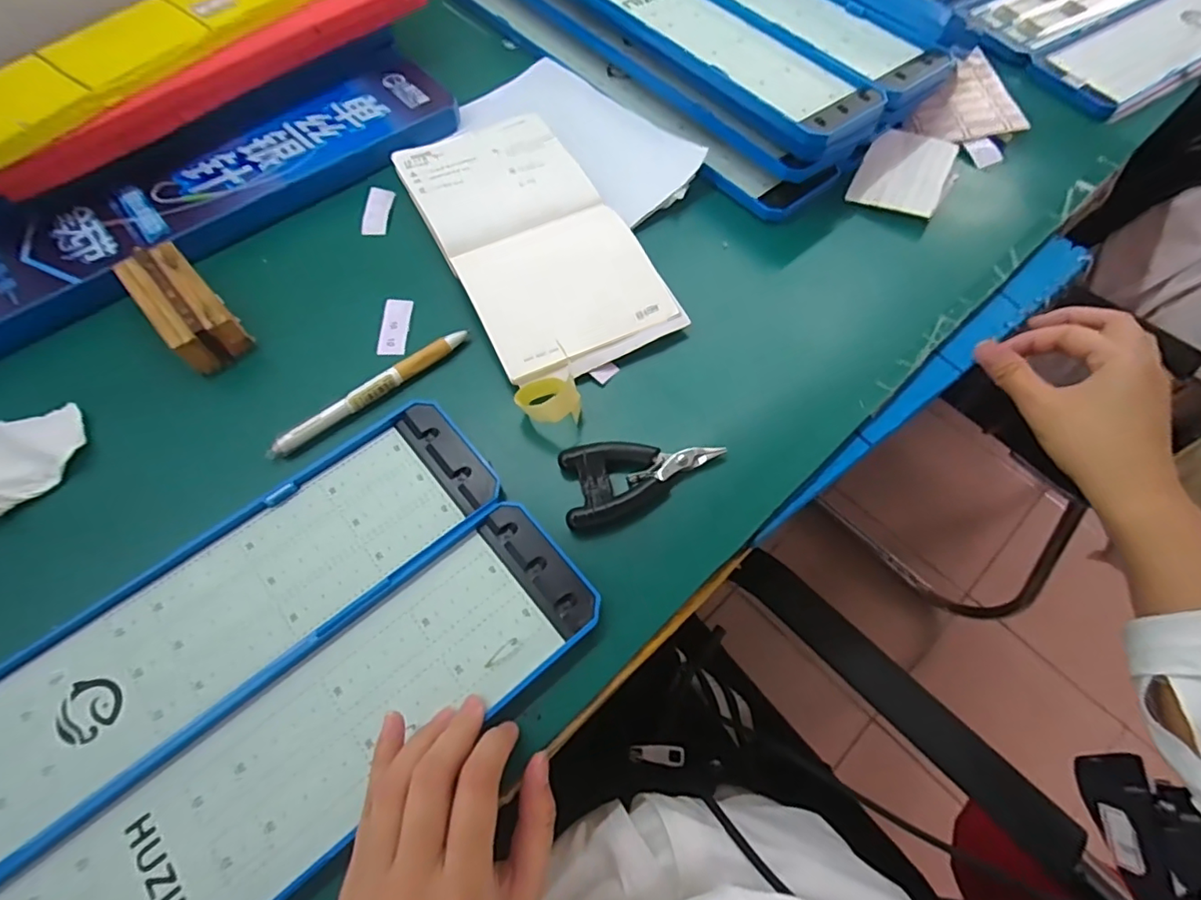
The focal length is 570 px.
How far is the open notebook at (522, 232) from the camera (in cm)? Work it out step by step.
Opposite edges: (478, 130), (605, 364)
Physical size parallel to the image plane ~ 19.0 cm
Apparent size = sqrt((605 - 478)**2 + (364 - 130)**2) = 266 px
Distance = focal length * physical size / apparent size = 570 * 19.0 / 266 = 40.7 cm
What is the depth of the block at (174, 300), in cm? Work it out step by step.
Opposite edges: (133, 251), (229, 364)
Physical size parallel to the image plane ~ 9.5 cm
Apparent size = sqrt((229 - 133)**2 + (364 - 251)**2) = 148 px
Distance = focal length * physical size / apparent size = 570 * 9.5 / 148 = 36.6 cm
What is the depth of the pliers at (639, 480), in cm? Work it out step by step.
Opposite edges: (561, 471), (726, 450)
Physical size parallel to the image plane ~ 9.7 cm
Apparent size = sqrt((726 - 561)**2 + (471 - 450)**2) = 166 px
Distance = focal length * physical size / apparent size = 570 * 9.7 / 166 = 33.3 cm
